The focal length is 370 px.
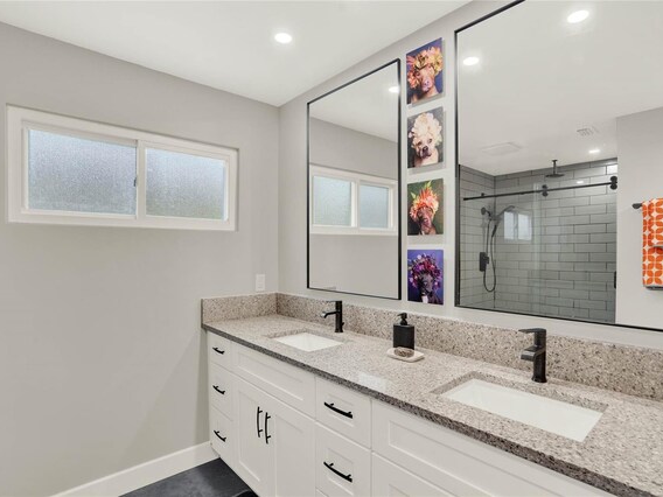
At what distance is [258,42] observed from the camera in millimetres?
1991

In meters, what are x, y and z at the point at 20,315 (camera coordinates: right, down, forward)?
(-1.57, 0.34, 1.91)

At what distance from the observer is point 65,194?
2.10m

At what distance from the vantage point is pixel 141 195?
2313 mm

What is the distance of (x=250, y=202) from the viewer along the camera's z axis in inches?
107

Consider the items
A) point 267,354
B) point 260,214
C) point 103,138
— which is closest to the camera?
point 267,354

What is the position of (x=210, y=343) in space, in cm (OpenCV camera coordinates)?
(-80, 63, 247)

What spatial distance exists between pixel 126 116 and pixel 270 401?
6.04 ft

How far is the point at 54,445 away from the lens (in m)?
2.00

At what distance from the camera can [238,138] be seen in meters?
2.67

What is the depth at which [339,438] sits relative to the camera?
4.76ft

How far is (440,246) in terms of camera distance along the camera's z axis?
180cm

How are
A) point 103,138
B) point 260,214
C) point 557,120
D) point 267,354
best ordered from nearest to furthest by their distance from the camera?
point 557,120
point 267,354
point 103,138
point 260,214

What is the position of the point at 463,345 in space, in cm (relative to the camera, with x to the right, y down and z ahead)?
(60, 44, 166)

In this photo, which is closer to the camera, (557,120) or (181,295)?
(557,120)

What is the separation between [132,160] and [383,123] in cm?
155

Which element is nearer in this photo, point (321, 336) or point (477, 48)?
point (477, 48)

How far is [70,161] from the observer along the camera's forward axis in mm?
2124

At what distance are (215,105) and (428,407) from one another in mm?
2336

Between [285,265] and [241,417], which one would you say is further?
[285,265]

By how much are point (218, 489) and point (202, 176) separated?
6.52 ft

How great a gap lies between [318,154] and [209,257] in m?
1.02

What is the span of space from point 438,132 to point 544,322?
3.25 ft
